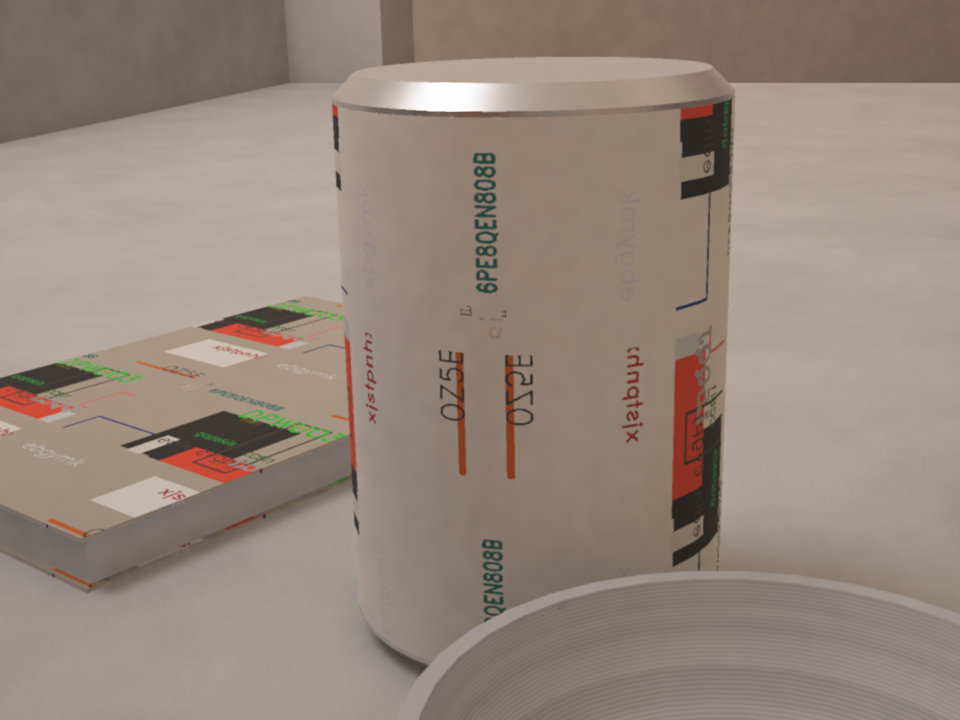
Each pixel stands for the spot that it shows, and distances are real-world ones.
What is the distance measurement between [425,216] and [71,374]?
21.5 centimetres

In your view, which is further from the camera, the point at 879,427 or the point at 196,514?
the point at 879,427

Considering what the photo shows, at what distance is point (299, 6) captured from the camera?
1.60 meters

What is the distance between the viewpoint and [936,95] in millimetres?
1298

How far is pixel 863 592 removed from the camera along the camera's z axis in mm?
206

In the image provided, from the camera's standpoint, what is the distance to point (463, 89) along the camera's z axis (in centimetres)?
21.0

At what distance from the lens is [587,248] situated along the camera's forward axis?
0.21 meters

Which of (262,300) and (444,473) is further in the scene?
(262,300)

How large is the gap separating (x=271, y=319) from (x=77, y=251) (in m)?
0.23

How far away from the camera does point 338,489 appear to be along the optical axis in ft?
1.10

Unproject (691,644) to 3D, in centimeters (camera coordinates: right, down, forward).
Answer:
(3.4, 4.6, 21.1)

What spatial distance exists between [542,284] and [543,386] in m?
0.02

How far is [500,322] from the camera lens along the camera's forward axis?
8.51 inches

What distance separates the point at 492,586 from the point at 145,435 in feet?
0.47

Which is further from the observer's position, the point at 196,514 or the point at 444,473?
the point at 196,514

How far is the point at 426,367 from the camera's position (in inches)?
8.81

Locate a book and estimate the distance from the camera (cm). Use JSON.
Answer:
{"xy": [172, 440], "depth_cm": 33.6}

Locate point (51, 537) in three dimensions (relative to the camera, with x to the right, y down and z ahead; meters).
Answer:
(-0.096, 0.040, 0.290)
